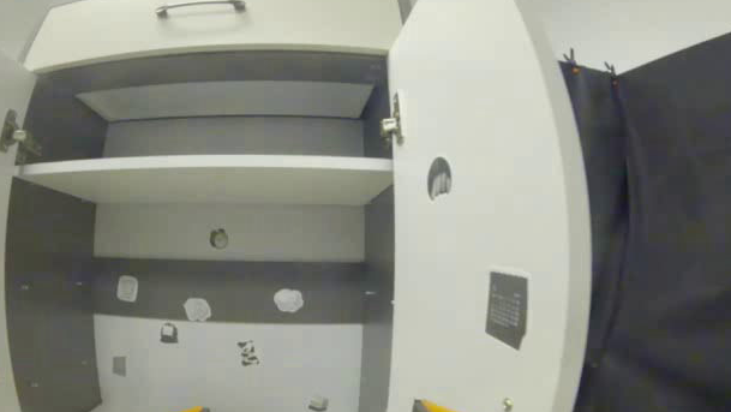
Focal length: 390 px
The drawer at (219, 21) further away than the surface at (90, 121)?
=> No.
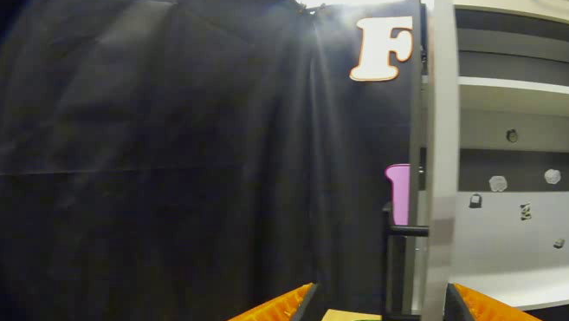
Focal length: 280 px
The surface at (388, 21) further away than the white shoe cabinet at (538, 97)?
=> Yes.
